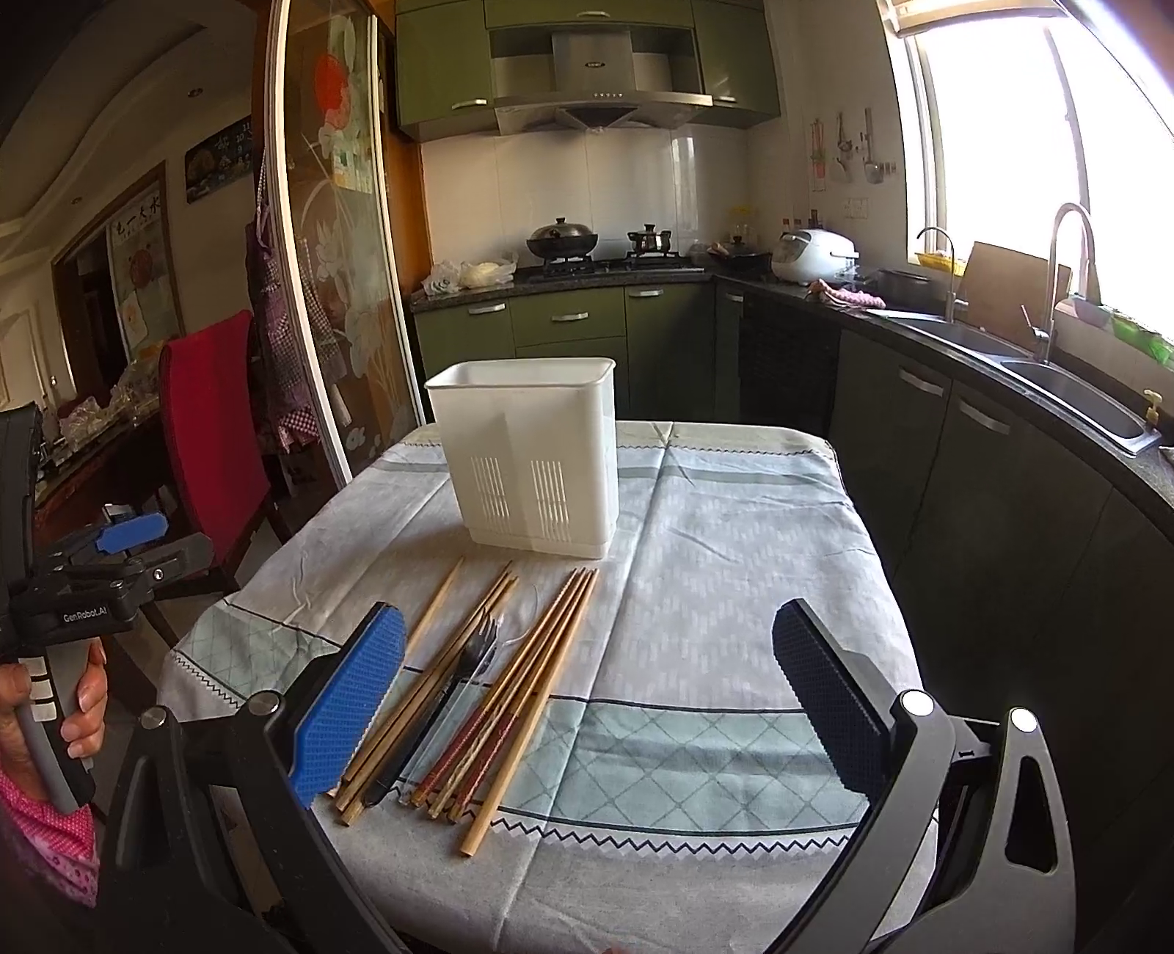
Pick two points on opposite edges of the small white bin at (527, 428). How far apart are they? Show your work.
True span ~ 16.2 cm
Edges: (520, 359), (525, 548)
Span in the image = sqrt((525 - 520)**2 + (548 - 359)**2) = 189 px
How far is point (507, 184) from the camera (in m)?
1.87
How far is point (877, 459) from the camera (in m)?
0.92
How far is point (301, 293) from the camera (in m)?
0.81
